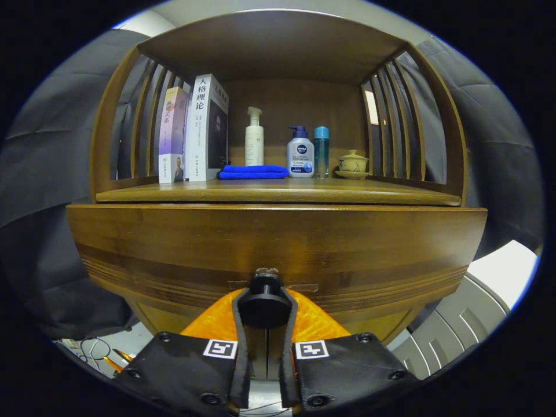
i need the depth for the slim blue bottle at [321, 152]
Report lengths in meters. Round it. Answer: 0.42 meters
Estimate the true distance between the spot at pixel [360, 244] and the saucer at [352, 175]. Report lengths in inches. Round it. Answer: 13 inches
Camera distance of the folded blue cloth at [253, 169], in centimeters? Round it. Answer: 36 centimeters
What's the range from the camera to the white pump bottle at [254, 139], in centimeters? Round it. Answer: 40 centimeters
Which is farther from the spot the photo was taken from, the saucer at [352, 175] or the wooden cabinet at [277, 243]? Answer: the saucer
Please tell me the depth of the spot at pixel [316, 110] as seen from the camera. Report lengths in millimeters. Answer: 481 millimeters
